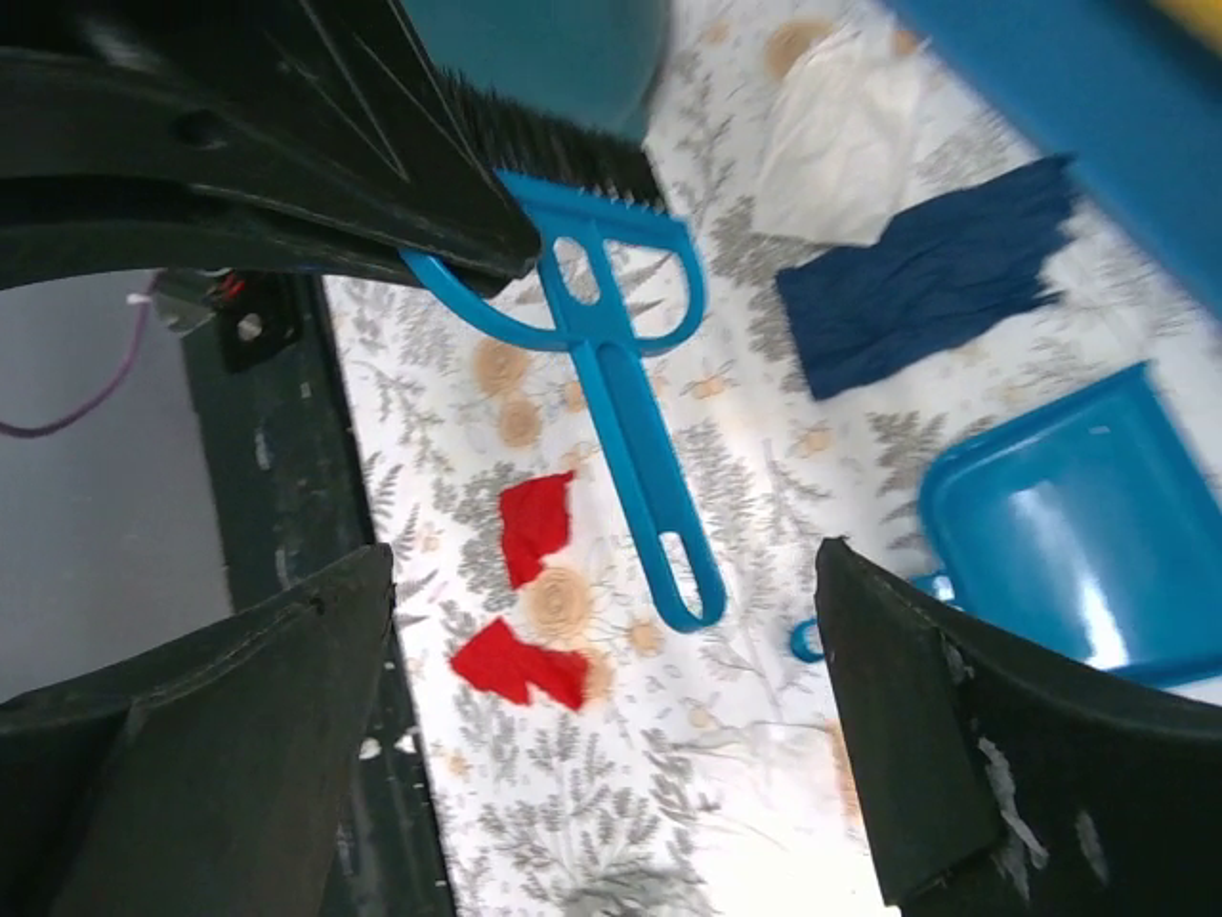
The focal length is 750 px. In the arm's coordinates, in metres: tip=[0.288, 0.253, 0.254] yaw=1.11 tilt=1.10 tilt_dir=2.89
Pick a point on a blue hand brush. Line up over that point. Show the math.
Blue hand brush: at (629, 409)
Where the gripper would land: (650, 570)
Offset right in the picture ≈ -0.008 m
Offset up in the picture ≈ 0.041 m
Picture right, in the arm's axes = (cos(yaw), sin(yaw)) = (cos(1.11), sin(1.11)) = (0.445, 0.896)
Picture up, in the arm's axes = (-sin(yaw), cos(yaw)) = (-0.896, 0.445)
Move = offset right × picture right + offset up × picture up = -0.008 × (0.445, 0.896) + 0.041 × (-0.896, 0.445) = (-0.040, 0.011) m
New position = tip + move = (0.288, 0.253) + (-0.040, 0.011) = (0.248, 0.264) m
Length of the move = √((-0.040)² + 0.011²) = 0.041 m
Lined up before moving (within 0.02 m)? 0.041 ≥ 0.02, so no
